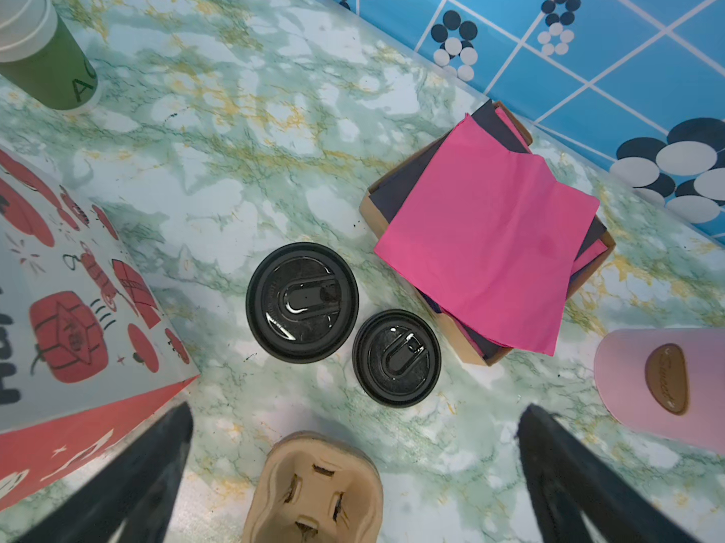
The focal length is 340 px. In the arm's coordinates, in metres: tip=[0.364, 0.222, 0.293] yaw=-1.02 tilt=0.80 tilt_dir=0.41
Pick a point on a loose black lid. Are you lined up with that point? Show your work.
Loose black lid: at (396, 357)
Going straight down, the gripper lands at: (311, 369)
Offset right in the picture ≈ 0.079 m
Offset up in the picture ≈ 0.012 m
Picture right, in the arm's axes = (cos(yaw), sin(yaw)) = (cos(-1.02), sin(-1.02)) = (0.523, -0.852)
Picture up, in the arm's axes = (-sin(yaw), cos(yaw)) = (0.852, 0.523)
Move = offset right * picture right + offset up * picture up = 0.079 * (0.523, -0.852) + 0.012 * (0.852, 0.523) = (0.052, -0.061) m
Goal = tip + move = (0.364, 0.222) + (0.052, -0.061) = (0.416, 0.161) m
Distance to move = sqrt(0.052^2 + (-0.061)^2) = 0.080 m
Lined up (within 0.02 m)? 0.080 >= 0.02, so no
